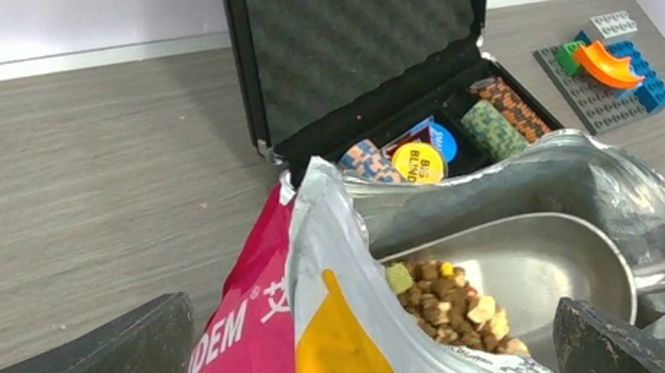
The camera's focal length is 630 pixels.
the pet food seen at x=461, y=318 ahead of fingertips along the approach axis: 7.0 cm
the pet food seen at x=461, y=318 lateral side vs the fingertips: right
